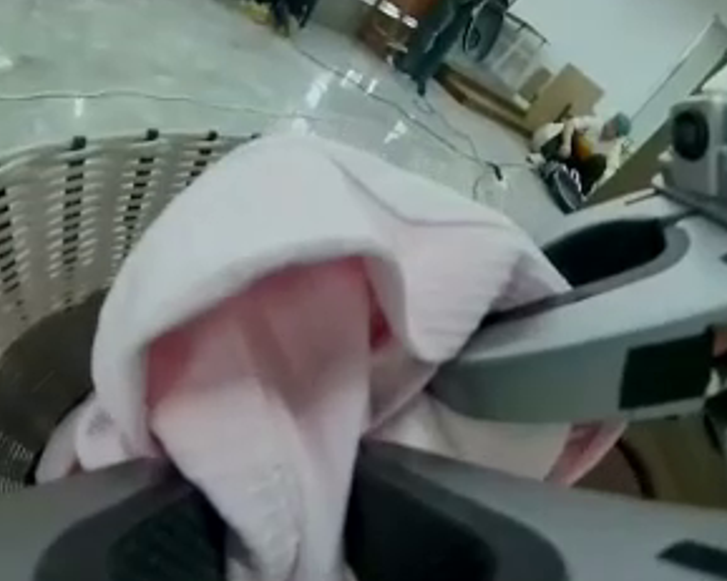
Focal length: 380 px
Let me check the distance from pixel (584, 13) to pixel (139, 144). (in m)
About 5.32 metres.
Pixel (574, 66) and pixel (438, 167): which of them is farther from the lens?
Pixel (574, 66).
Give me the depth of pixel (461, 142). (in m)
About 2.22 metres.
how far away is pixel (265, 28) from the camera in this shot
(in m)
About 1.71 metres.
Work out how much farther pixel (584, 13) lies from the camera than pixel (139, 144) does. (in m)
About 3.35 metres.
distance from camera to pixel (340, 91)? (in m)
About 1.65 metres.
